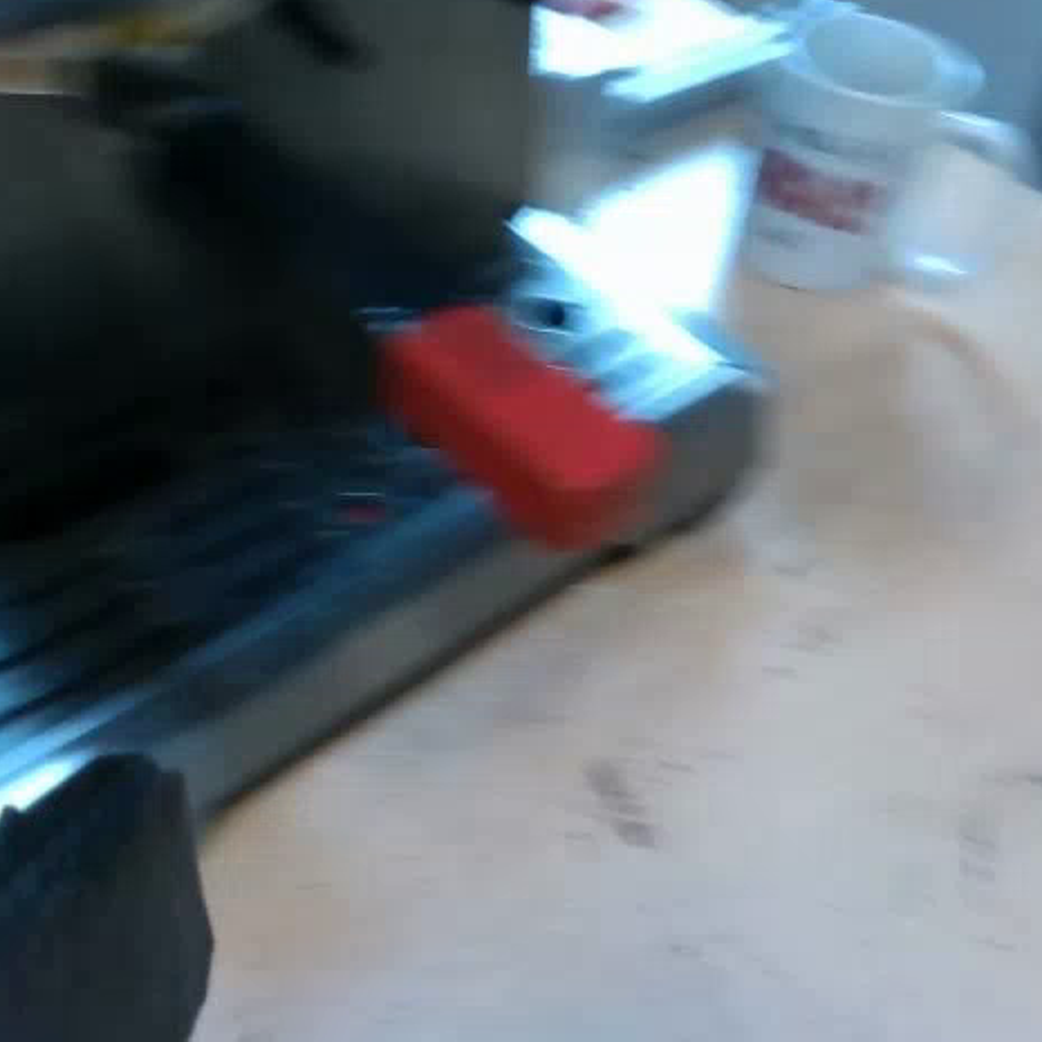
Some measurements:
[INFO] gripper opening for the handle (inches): 1.0
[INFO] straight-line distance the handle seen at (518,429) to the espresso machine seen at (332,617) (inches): 6.5
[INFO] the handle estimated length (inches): 2.0
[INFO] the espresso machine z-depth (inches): 14.4
